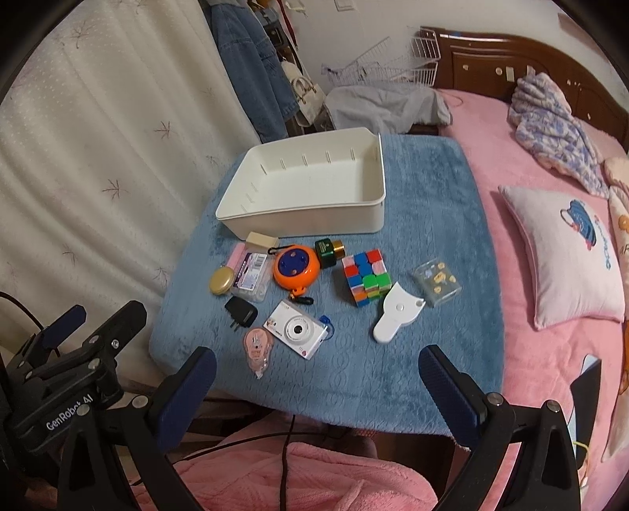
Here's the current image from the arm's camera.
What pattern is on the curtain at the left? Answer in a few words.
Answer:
Scattered small star-like or leaf-like shapes
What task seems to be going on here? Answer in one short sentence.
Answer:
Small items on the table seem about to be sorted or put into the white bin.
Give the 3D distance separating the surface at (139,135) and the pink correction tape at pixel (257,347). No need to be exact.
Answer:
approx. 21 inches
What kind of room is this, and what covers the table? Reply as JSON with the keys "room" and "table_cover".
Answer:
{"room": "bedroom", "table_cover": "blue fuzzy cloth"}
